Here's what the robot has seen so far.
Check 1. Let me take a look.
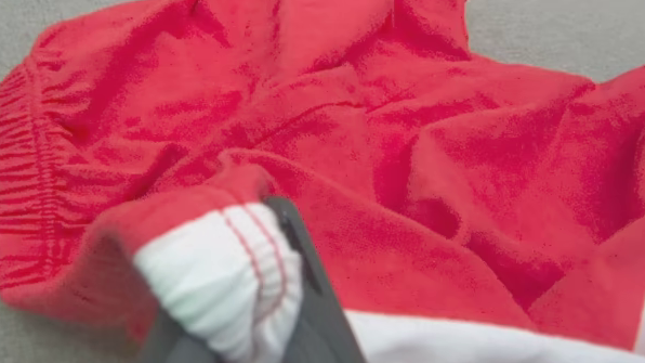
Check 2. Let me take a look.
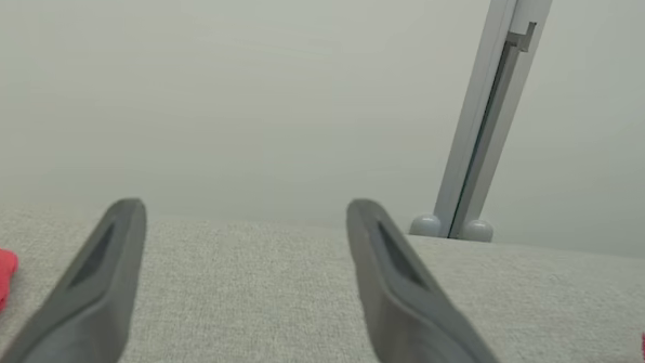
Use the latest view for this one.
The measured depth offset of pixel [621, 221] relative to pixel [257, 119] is 0.104 metres.
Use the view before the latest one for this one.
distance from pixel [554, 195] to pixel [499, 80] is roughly 0.057 metres
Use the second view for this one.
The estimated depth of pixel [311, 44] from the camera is 0.622 metres.
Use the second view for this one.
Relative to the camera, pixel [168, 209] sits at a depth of 0.692 metres.
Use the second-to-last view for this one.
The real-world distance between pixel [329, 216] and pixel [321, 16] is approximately 0.103 metres.
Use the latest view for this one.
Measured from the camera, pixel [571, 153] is 0.710 metres away.
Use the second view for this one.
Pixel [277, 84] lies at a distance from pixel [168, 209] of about 0.223 metres.
